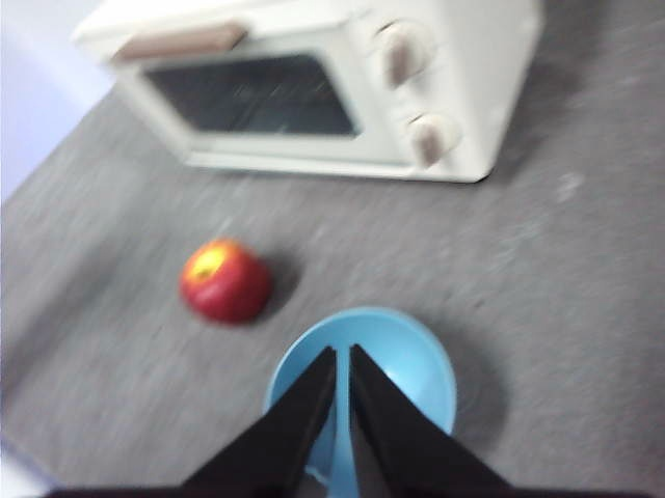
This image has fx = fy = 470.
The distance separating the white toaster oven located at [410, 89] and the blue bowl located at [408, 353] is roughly 18.1 centimetres.
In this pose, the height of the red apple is 6.3 centimetres.
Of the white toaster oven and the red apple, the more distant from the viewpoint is the red apple.
